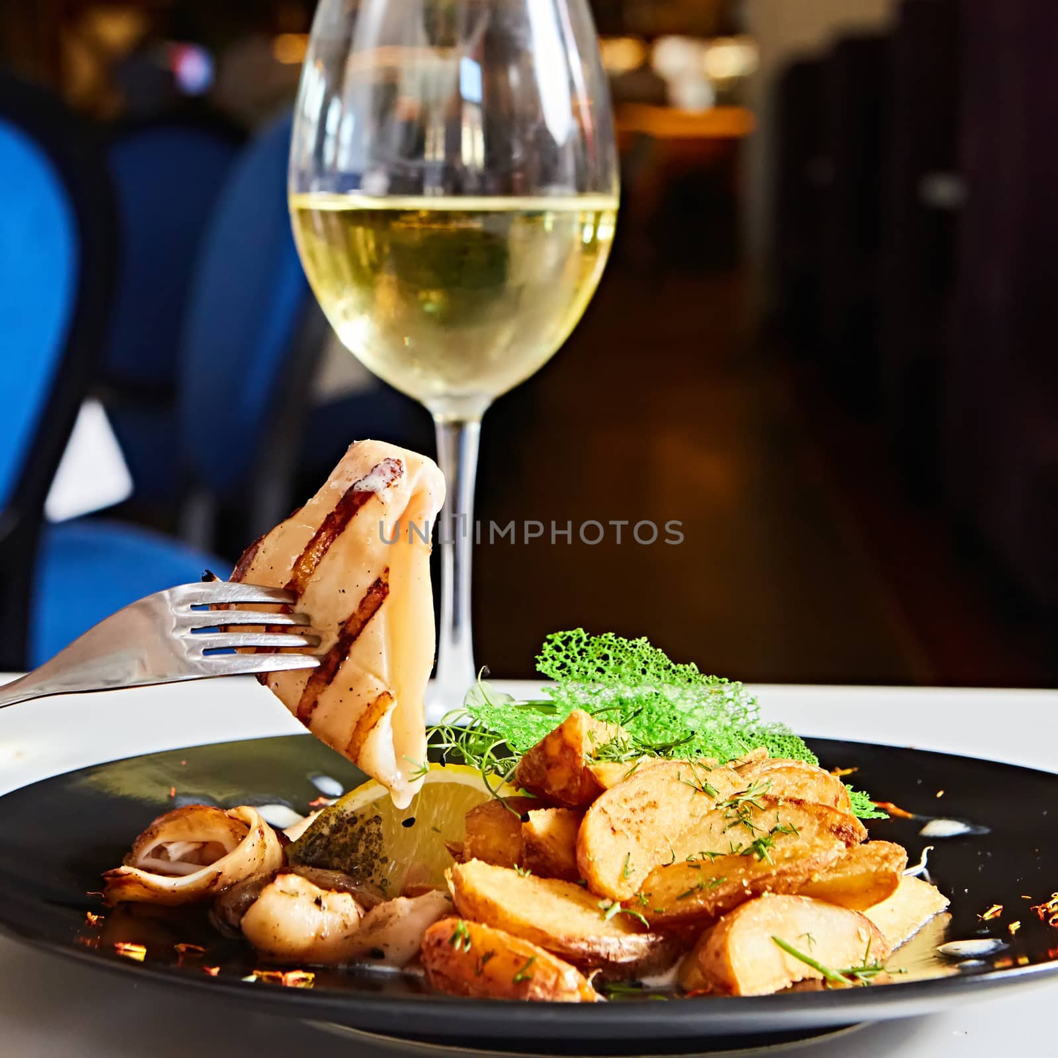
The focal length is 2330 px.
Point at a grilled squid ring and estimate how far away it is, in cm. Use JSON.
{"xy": [194, 855], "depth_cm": 56.3}
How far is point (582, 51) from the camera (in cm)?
71.6
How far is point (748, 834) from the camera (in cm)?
52.3
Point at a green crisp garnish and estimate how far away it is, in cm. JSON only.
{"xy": [622, 701], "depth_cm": 61.5}
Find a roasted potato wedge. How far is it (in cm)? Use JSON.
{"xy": [550, 915], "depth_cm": 50.0}
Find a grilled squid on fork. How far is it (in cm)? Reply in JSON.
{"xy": [362, 606], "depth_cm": 56.9}
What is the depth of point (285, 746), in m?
0.66
